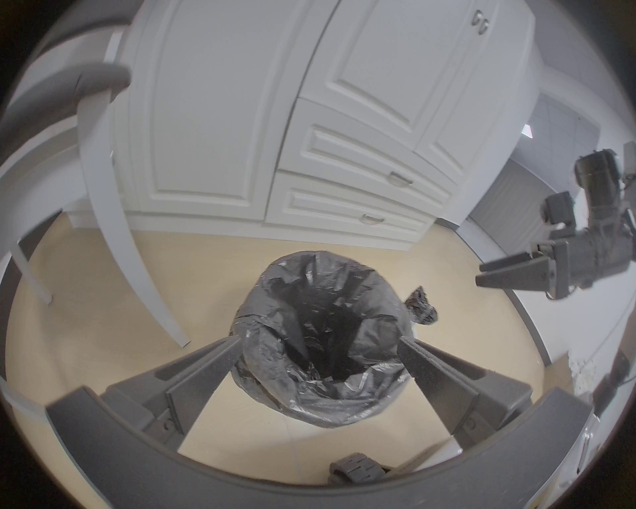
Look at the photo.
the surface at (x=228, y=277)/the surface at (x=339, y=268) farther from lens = surface at (x=228, y=277)
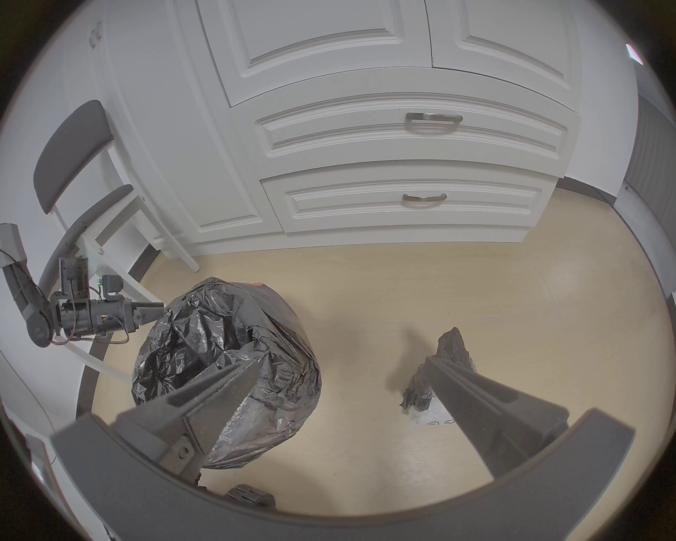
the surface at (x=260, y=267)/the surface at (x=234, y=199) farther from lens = surface at (x=260, y=267)
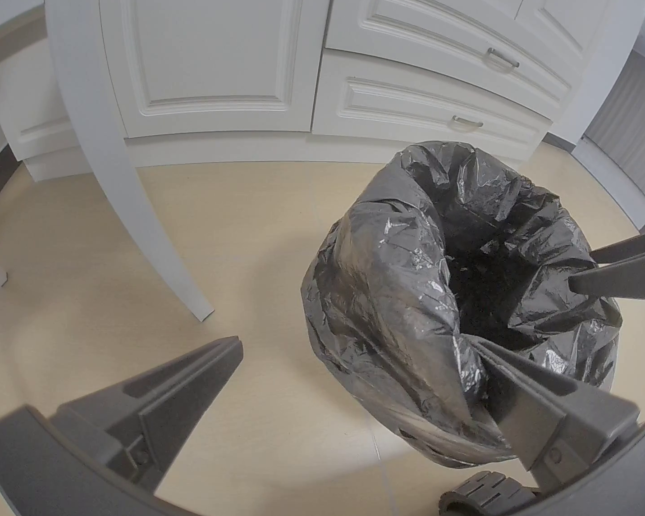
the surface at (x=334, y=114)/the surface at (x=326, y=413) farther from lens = surface at (x=334, y=114)
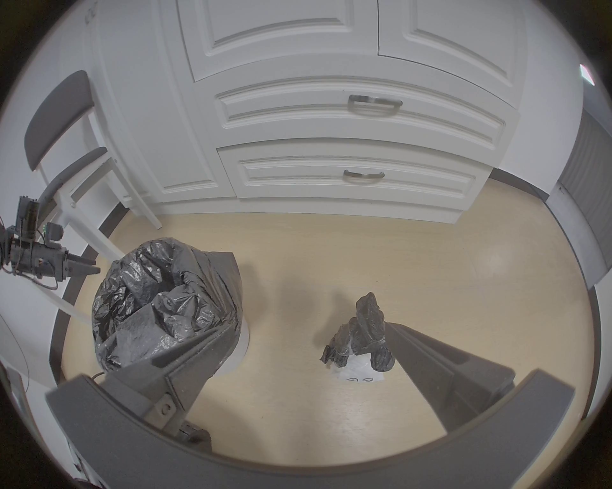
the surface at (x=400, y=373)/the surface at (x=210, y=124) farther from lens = surface at (x=210, y=124)
